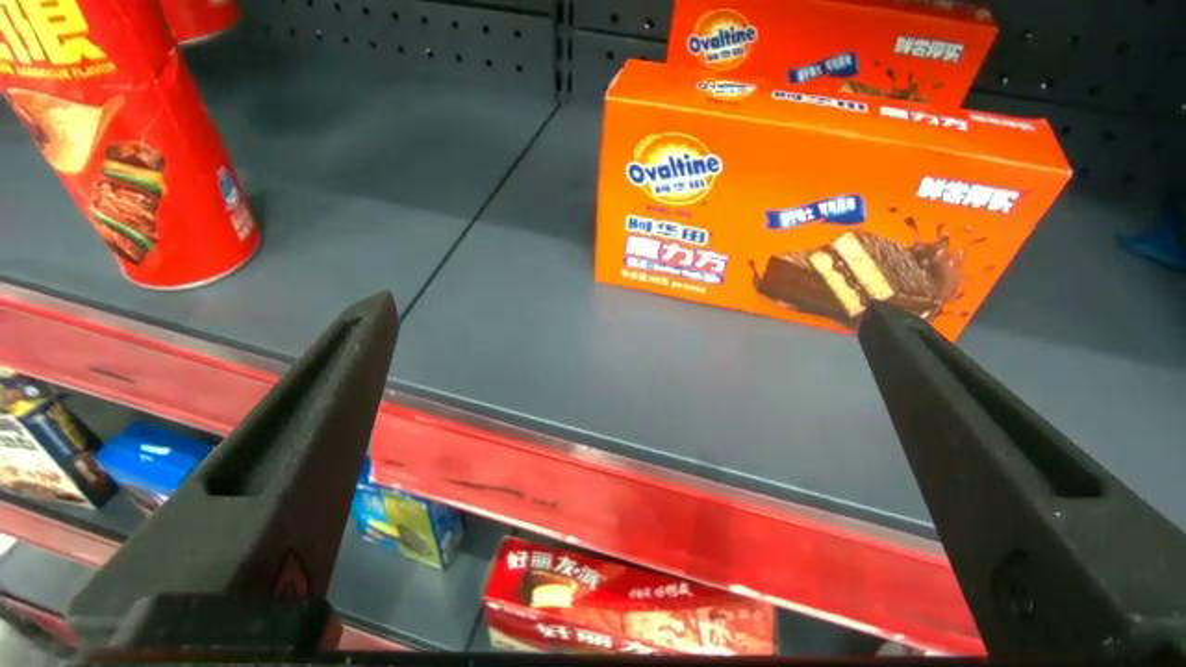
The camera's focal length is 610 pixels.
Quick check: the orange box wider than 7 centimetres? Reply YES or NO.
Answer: YES
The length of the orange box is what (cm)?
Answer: about 17.3 centimetres
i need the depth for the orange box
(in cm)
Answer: about 24.8 centimetres
